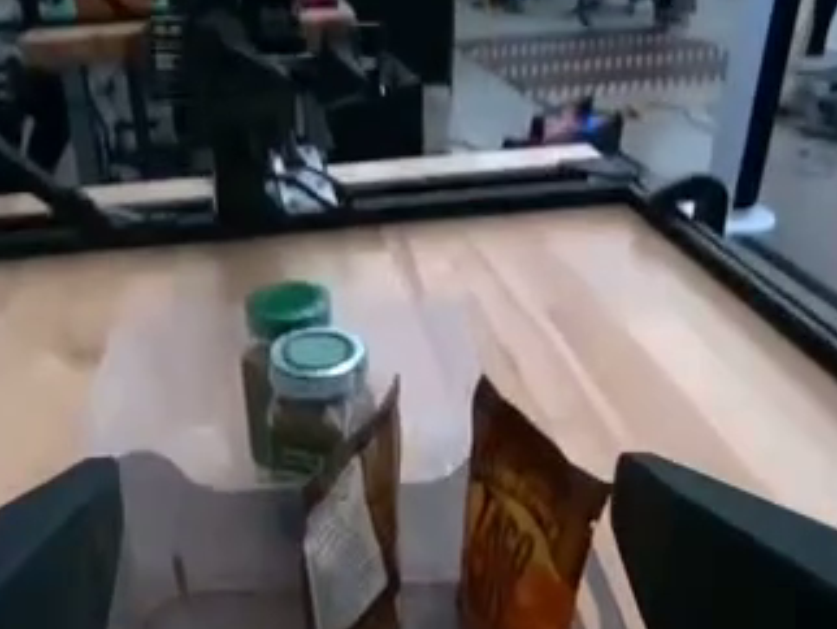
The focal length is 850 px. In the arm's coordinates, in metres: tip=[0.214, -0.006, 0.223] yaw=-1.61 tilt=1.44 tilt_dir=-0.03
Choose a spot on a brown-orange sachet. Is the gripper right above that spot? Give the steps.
Brown-orange sachet: at (536, 502)
Where the gripper would land: below the image
Gap right in the image ≈ 0.068 m
Gap up in the image ≈ 0.156 m
Image right, in the arm's axes = (cos(yaw), sin(yaw)) = (cos(-1.61), sin(-1.61)) = (-0.039, -0.999)
Image up, in the arm's axes = (-sin(yaw), cos(yaw)) = (0.999, -0.039)
Move = gap right * image right + gap up * image up = 0.068 * (-0.039, -0.999) + 0.156 * (0.999, -0.039) = (0.153, -0.074) m
New position = tip + move = (0.214, -0.006) + (0.153, -0.074) = (0.367, -0.080) m
Length of the move = sqrt(0.153^2 + (-0.074)^2) = 0.170 m
Lined up (within 0.02 m)? 0.170 >= 0.02, so no
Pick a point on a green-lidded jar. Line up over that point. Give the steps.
Green-lidded jar: at (287, 308)
Where the gripper would land: below the image
Gap right in the image ≈ -0.024 m
Gap up in the image ≈ 0.299 m
Image right, in the arm's axes = (cos(yaw), sin(yaw)) = (cos(-1.61), sin(-1.61)) = (-0.039, -0.999)
Image up, in the arm's axes = (-sin(yaw), cos(yaw)) = (0.999, -0.039)
Move = gap right * image right + gap up * image up = -0.024 * (-0.039, -0.999) + 0.299 * (0.999, -0.039) = (0.300, 0.012) m
New position = tip + move = (0.214, -0.006) + (0.300, 0.012) = (0.514, 0.006) m
Length of the move = sqrt(0.300^2 + 0.012^2) = 0.300 m
Lined up before the move (within 0.02 m)? 0.300 >= 0.02, so no
